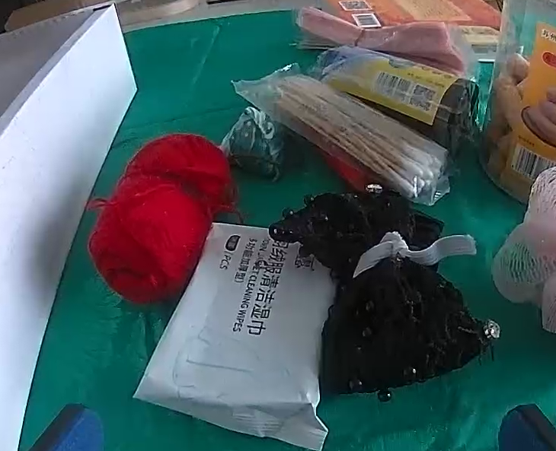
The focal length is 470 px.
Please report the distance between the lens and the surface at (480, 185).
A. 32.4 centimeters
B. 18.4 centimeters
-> A
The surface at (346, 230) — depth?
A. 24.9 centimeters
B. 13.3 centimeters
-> A
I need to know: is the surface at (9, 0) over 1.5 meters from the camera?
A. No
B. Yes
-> B
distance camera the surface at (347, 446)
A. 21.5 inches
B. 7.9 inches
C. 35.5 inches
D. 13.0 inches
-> B
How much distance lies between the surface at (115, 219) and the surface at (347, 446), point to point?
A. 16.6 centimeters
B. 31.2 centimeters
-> A
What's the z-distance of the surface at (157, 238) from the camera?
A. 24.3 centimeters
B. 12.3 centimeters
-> A
